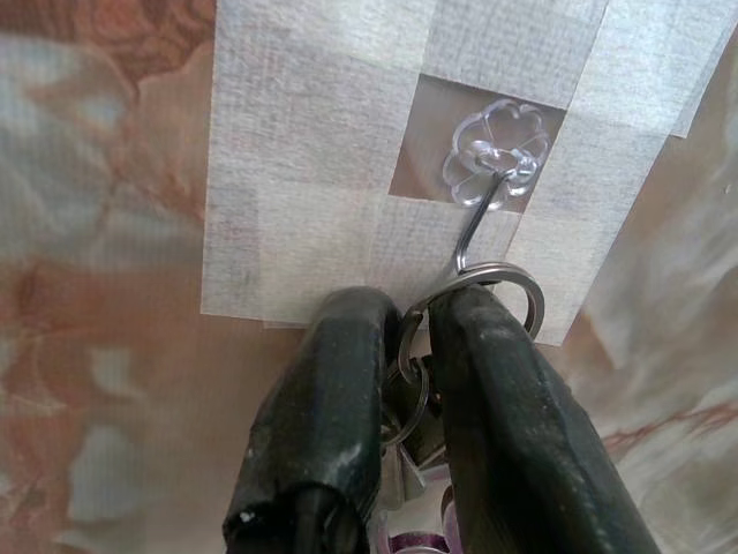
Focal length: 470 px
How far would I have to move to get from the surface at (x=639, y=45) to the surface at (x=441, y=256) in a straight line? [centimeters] Around 5.7 centimetres.
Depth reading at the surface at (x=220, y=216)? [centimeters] Around 8.9 centimetres.
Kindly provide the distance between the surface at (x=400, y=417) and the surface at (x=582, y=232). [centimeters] Around 6.4 centimetres.
